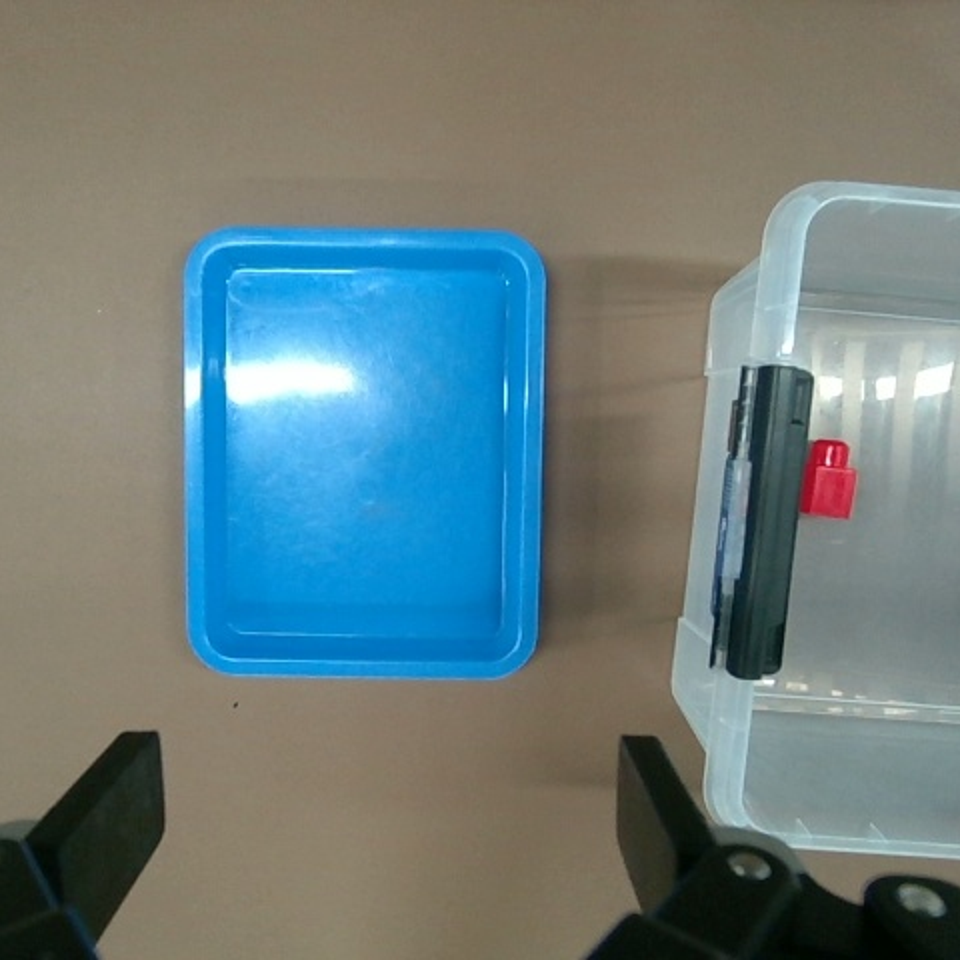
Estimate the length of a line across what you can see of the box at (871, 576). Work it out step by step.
Physical size ≈ 37.8 cm
Edges: (871, 186), (871, 850)
Size in the image = 850 − 186 = 664 px
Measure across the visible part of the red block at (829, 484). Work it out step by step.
Physical size ≈ 5.7 cm
Edges: (825, 515), (835, 441)
Size in the image = √((835 − 825)² + (515 − 441)²) = 75 px
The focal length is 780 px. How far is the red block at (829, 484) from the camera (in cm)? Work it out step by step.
Distance = focal length × physical size ÷ size in the image = 780 × 5.7 ÷ 75 = 59.3 cm
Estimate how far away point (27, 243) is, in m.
0.585
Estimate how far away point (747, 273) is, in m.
0.518
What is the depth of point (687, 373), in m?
0.599
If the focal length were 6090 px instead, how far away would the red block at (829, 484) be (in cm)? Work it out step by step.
Distance = focal length × physical size ÷ size in the image = 6090 × 5.7 ÷ 75 = 462.8 cm
